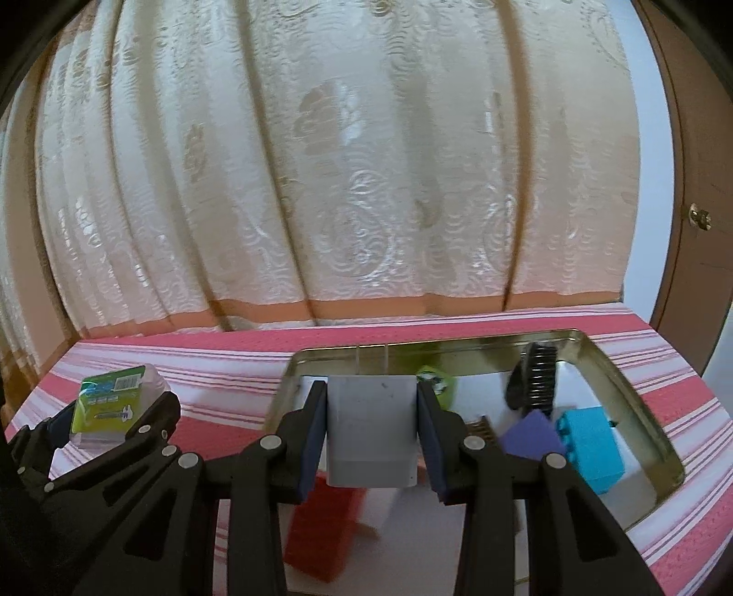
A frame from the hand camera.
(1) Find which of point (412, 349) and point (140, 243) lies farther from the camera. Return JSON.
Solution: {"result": "point (140, 243)"}
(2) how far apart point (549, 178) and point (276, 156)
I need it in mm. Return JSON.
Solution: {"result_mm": 326}
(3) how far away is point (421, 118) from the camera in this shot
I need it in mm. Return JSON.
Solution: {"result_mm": 263}
